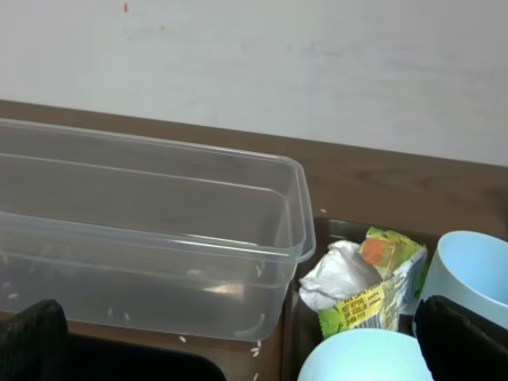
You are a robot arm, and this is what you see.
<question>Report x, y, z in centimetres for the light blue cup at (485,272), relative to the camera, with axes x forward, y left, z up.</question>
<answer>(28.0, -18.4, -6.6)</answer>
